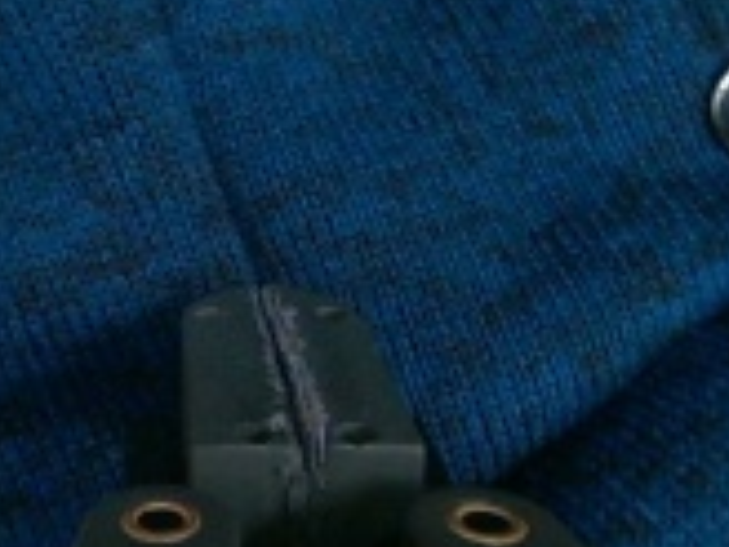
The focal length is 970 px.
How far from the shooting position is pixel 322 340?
0.302ft

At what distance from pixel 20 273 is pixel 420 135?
5.3 centimetres

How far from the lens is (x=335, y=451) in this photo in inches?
3.10

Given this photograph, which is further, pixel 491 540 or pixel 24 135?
pixel 24 135

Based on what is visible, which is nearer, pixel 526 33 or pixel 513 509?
pixel 513 509

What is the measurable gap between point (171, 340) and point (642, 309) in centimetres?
5.6

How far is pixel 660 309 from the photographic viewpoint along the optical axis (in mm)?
125

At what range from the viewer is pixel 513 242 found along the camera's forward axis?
0.395 ft

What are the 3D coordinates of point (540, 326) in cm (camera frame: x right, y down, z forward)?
(1.9, 0.6, 11.3)

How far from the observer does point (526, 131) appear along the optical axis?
127mm

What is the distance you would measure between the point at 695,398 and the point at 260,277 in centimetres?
5.5

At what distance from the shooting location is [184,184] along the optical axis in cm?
10.6

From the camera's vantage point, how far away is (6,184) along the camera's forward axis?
9.9 cm

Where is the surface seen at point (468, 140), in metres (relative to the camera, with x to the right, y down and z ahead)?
(0.012, -0.016, 0.125)

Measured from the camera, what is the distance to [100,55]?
0.107m

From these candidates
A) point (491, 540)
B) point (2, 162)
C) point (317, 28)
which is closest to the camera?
point (491, 540)

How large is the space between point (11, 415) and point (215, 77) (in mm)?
47

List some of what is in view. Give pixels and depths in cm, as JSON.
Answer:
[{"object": "blue knit", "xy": [482, 42], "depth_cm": 13.1}]
